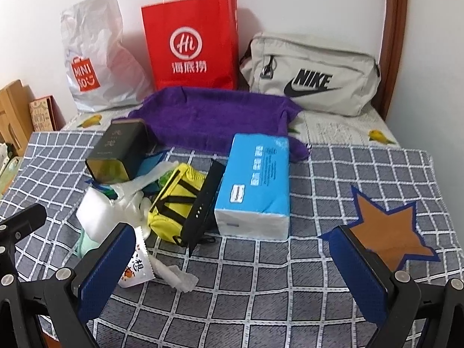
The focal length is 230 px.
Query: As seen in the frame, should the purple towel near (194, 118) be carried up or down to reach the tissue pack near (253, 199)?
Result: Down
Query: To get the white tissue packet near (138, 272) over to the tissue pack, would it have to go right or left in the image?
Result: Right
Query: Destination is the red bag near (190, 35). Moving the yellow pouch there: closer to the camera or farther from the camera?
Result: Farther
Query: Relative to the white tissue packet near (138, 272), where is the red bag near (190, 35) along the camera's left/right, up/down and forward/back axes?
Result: Right: 0.3 centimetres; up: 43.2 centimetres; forward: 28.1 centimetres
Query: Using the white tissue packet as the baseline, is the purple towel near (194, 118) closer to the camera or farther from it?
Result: Farther
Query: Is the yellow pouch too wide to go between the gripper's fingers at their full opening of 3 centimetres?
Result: Yep
